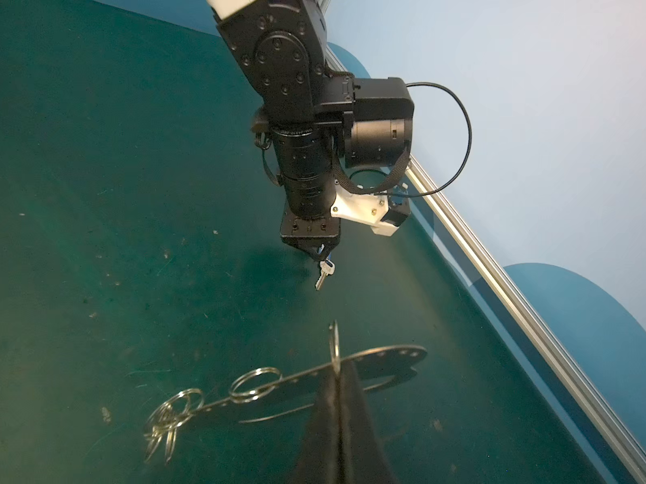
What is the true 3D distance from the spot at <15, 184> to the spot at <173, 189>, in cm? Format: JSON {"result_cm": 13.9}
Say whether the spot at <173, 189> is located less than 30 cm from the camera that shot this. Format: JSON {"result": false}
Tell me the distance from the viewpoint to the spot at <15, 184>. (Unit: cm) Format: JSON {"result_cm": 27.9}
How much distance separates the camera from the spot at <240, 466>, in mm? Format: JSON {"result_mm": 250}
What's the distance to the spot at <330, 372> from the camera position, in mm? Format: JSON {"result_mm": 89}
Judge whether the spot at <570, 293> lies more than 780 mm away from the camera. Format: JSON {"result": false}
